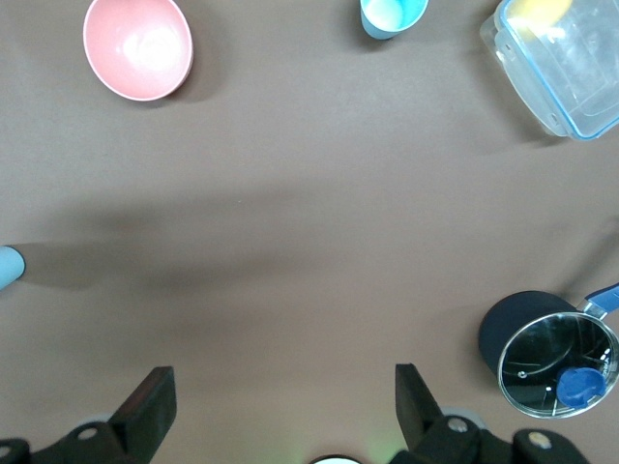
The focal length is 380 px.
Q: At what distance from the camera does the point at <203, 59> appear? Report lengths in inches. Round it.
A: 20 inches
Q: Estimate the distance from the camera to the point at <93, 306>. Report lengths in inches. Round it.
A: 24 inches
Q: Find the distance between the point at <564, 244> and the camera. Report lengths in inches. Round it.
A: 22 inches
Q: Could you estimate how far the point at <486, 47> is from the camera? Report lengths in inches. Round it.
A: 20 inches
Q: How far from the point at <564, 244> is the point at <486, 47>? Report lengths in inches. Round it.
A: 12 inches
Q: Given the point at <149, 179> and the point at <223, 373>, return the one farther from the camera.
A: the point at <223, 373>
